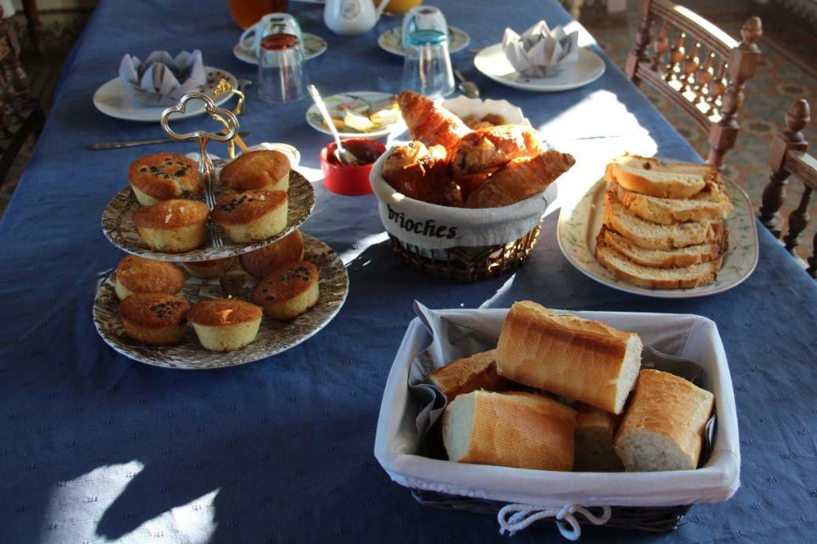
How far does the white cloth basket liner at column 566, row 482 extend at its longest?
0.29 metres

width of the tiered cake stand at column 217, row 249?
0.26 metres

What's the z-distance of the plate of toast slices at column 662, row 230 from the camera?
1.37 metres

